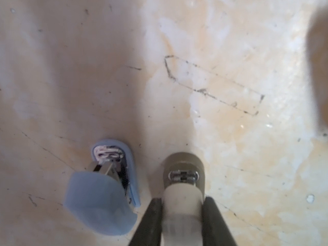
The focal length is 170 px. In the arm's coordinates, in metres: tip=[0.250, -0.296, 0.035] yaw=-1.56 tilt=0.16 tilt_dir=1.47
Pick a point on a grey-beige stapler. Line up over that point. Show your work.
Grey-beige stapler: pixel (182, 170)
Spot straight below the gripper: (180, 209)
Gap right in the picture ≈ -0.002 m
Gap up in the picture ≈ 0.007 m
Picture right, in the arm's axes = (cos(yaw), sin(yaw)) = (cos(-1.56), sin(-1.56)) = (0.011, -1.000)
Picture up, in the arm's axes = (-sin(yaw), cos(yaw)) = (1.000, 0.011)
Move = gap right × picture right + gap up × picture up = -0.002 × (0.011, -1.000) + 0.007 × (1.000, 0.011) = (0.007, 0.002) m
Goal = tip + move = (0.250, -0.296) + (0.007, 0.002) = (0.257, -0.294) m
Length of the move = √(0.007² + 0.002²) = 0.007 m
Lined up to begin with (within 0.02 m)? 0.007 < 0.02, so yes
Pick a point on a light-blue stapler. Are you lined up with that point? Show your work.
Light-blue stapler: pixel (96, 197)
Spot straight below the gripper: (180, 209)
Gap right in the picture ≈ -0.043 m
Gap up in the picture ≈ 0.009 m
Picture right, in the arm's axes = (cos(yaw), sin(yaw)) = (cos(-1.56), sin(-1.56)) = (0.011, -1.000)
Picture up, in the arm's axes = (-sin(yaw), cos(yaw)) = (1.000, 0.011)
Move = gap right × picture right + gap up × picture up = -0.043 × (0.011, -1.000) + 0.009 × (1.000, 0.011) = (0.009, 0.043) m
Goal = tip + move = (0.250, -0.296) + (0.009, 0.043) = (0.259, -0.253) m
Length of the move = √(0.009² + 0.043²) = 0.044 m
Lined up (within 0.02 m)? 0.044 ≥ 0.02, so no
